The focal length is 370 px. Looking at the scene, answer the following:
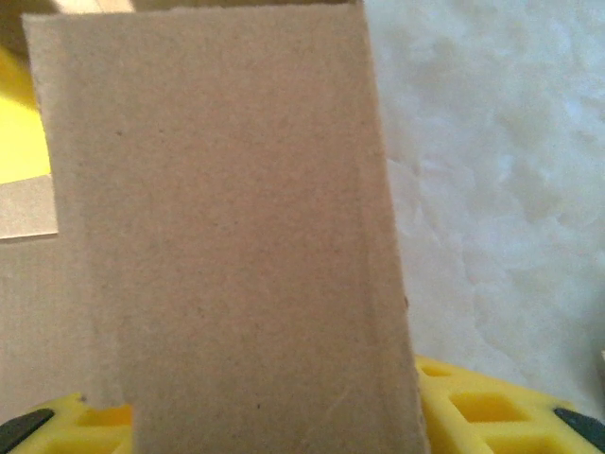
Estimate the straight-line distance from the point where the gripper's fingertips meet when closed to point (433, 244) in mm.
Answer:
134

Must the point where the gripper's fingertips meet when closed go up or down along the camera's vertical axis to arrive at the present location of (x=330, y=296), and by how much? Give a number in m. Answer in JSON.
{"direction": "up", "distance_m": 0.026}

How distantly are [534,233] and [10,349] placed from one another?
28.5cm

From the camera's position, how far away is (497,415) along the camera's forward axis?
0.233 ft

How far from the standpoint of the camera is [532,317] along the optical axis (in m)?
0.20

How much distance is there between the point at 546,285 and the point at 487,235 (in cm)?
4.2

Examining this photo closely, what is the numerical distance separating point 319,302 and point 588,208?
22.8cm

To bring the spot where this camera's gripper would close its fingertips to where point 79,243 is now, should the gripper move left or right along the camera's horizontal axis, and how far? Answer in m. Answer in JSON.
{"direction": "left", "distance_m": 0.031}

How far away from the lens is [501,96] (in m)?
0.22

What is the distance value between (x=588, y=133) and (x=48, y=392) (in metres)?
0.33

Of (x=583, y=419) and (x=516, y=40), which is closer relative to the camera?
(x=583, y=419)

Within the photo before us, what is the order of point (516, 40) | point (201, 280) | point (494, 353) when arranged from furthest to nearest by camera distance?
point (516, 40) > point (494, 353) > point (201, 280)

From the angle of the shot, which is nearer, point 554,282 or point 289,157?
point 289,157

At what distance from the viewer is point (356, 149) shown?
54 mm

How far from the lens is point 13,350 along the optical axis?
0.611 feet

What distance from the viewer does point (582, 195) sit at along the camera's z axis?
0.21m

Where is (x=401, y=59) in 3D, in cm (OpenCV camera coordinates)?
(5.8, -10.1, 21.7)

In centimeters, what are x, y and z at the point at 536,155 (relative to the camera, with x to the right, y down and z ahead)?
(13.6, -4.4, 21.4)

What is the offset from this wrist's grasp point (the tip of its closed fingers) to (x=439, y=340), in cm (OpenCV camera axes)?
(7.2, 2.3, 10.4)

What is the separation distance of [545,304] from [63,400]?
8.80 inches

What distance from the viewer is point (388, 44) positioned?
218 millimetres

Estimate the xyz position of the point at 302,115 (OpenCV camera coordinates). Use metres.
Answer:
(0.000, -0.016, 0.053)

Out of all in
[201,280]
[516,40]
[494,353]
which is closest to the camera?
[201,280]

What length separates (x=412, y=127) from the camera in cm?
21.2

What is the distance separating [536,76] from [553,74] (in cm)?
1.1

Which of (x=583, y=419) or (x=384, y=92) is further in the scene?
(x=384, y=92)

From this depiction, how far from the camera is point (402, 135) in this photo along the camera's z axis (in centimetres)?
21.1
